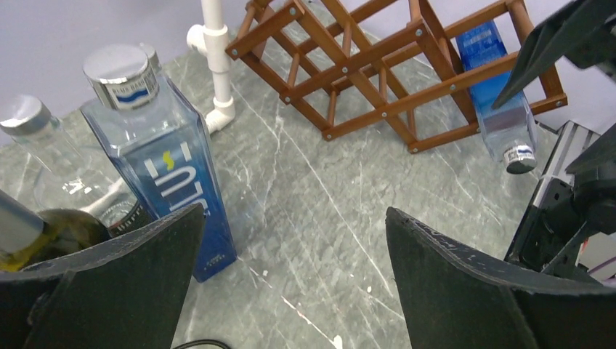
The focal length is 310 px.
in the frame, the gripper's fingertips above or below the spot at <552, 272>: above
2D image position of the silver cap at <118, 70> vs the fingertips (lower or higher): higher
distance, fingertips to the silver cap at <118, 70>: 125 millimetres
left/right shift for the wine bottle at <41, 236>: left 170 millimetres
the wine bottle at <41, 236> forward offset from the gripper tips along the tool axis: 16 millimetres
